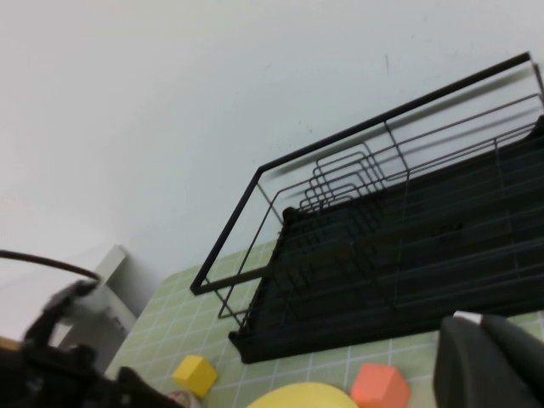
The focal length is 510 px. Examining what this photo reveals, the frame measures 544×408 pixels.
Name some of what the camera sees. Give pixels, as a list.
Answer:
- rack (399,246)

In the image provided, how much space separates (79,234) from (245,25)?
22.19 inches

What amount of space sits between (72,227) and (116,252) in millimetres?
102

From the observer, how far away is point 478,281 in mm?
533

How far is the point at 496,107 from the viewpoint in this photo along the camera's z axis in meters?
0.696

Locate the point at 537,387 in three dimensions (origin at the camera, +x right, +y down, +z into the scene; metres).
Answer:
(0.047, 0.031, 0.089)

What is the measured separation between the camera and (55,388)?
395mm

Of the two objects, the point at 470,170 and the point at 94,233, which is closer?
the point at 470,170

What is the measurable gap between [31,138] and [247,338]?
58.7cm

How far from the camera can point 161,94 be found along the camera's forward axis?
816 mm

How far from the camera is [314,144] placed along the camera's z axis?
30.66 inches

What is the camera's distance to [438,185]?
2.339 feet

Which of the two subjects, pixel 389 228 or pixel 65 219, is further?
pixel 65 219

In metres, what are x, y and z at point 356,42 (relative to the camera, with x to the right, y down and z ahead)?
(0.123, -0.227, 0.691)

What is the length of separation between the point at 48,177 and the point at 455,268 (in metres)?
0.762

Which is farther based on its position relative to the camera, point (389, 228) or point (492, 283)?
point (389, 228)

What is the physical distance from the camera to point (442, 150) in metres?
0.749

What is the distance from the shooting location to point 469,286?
0.535 meters
